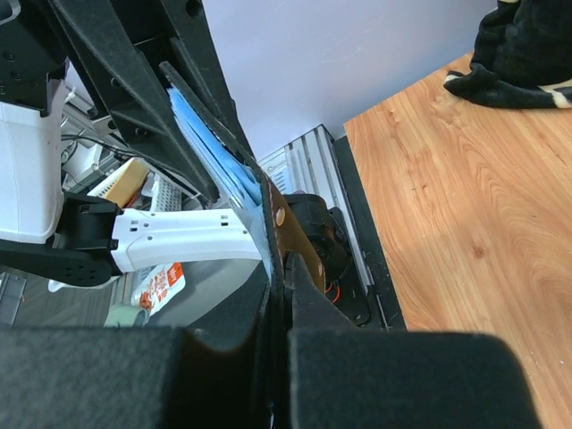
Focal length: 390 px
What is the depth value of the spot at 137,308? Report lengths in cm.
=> 76.8 cm
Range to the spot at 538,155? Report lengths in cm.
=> 47.8 cm
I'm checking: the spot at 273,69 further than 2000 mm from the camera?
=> no
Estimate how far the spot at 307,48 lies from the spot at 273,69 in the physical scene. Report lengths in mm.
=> 68 mm
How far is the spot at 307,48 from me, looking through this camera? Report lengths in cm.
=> 63.2 cm
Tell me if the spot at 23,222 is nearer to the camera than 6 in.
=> no
